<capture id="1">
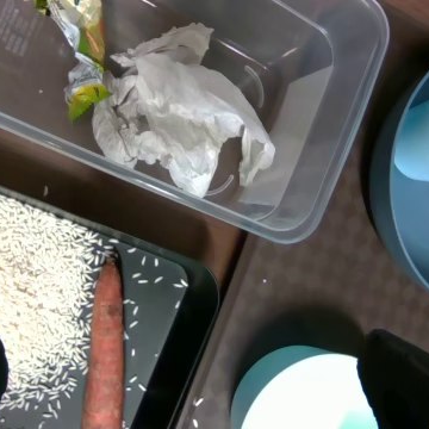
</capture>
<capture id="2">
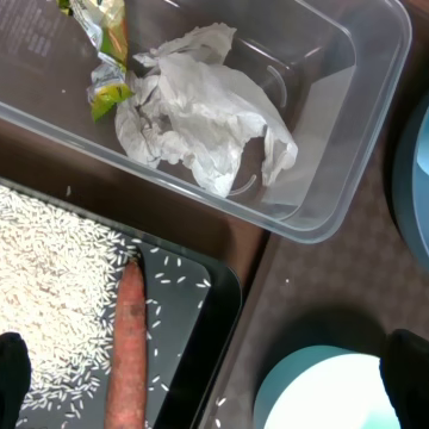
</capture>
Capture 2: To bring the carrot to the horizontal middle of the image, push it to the right.
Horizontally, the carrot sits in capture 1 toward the left.
